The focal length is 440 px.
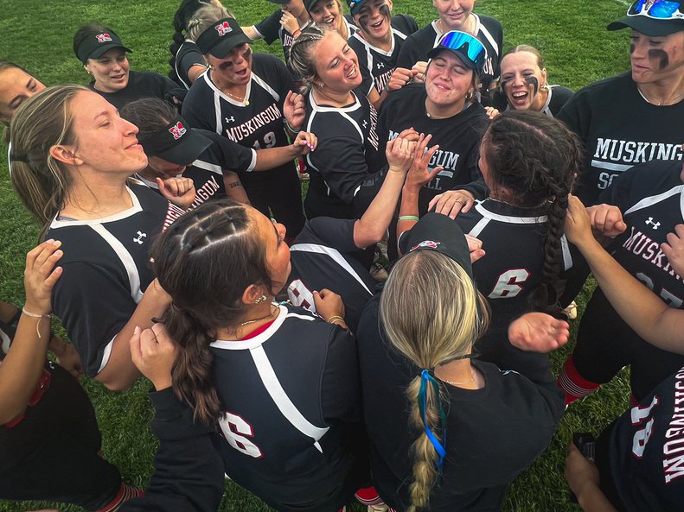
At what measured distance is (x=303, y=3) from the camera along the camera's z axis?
483cm

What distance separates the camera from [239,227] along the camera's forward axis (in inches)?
66.7

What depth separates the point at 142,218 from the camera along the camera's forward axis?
234 cm

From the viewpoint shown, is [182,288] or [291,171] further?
[291,171]

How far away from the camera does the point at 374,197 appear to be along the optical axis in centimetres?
281

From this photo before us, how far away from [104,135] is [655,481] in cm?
277

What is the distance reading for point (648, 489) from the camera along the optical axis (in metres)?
1.60

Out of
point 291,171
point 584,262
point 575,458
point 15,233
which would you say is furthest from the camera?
point 15,233

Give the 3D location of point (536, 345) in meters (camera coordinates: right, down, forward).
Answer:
(0.77, 0.34, 1.71)

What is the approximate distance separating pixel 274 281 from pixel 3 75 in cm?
312

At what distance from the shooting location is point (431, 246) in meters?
1.57

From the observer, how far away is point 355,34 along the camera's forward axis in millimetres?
4720

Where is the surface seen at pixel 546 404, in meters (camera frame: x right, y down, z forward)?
(0.75, 0.53, 1.61)

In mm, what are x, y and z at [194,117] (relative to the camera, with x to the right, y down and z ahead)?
(-1194, -1155, 3646)

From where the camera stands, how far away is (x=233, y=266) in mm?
1622

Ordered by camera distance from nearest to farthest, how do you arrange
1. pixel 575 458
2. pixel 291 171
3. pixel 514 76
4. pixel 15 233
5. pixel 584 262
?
pixel 575 458 < pixel 584 262 < pixel 514 76 < pixel 291 171 < pixel 15 233

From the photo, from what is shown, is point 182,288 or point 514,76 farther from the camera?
point 514,76

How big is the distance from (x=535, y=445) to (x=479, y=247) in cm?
87

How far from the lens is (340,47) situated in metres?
3.00

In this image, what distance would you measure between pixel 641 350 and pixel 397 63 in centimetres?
353

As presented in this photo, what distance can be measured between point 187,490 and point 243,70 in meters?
2.97

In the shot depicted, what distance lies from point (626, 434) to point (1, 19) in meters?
15.5

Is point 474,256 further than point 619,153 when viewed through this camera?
No
